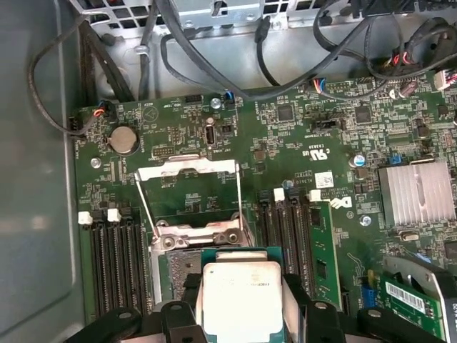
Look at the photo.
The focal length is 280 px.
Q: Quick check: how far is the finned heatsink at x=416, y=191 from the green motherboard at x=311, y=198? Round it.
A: 8 centimetres
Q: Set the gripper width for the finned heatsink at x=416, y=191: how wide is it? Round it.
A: 5 centimetres
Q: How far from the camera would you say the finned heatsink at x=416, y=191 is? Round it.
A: 20 centimetres
